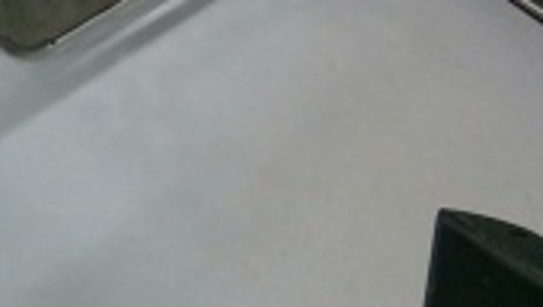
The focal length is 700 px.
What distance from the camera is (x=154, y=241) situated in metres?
0.226

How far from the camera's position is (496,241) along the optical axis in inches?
3.54

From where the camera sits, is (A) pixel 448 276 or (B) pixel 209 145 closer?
(A) pixel 448 276

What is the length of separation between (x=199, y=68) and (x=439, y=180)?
0.100 metres

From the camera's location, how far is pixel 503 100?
31.5cm

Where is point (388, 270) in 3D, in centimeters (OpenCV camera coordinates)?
(3.8, 4.0, 24.7)

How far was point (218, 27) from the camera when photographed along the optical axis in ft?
0.962

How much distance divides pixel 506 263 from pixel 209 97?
0.194 meters

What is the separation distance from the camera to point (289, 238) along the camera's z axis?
24.3 centimetres

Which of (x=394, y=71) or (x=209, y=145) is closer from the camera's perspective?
(x=209, y=145)

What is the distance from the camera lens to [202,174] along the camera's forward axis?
0.247 meters

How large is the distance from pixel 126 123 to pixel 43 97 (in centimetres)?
3.2

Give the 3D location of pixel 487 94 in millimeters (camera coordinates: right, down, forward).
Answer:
(87, -24, 315)

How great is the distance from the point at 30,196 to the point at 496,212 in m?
0.171

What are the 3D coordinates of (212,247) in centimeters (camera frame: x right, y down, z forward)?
(-2.0, 3.2, 23.1)

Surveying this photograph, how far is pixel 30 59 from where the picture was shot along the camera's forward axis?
10.01 inches

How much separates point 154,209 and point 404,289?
8.8cm

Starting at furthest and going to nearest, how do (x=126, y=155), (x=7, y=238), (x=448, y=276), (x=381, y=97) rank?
(x=381, y=97), (x=126, y=155), (x=7, y=238), (x=448, y=276)

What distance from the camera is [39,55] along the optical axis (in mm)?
256

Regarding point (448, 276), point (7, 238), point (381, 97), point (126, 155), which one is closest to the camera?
point (448, 276)

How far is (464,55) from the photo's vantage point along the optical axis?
0.325m

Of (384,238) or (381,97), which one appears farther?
(381,97)
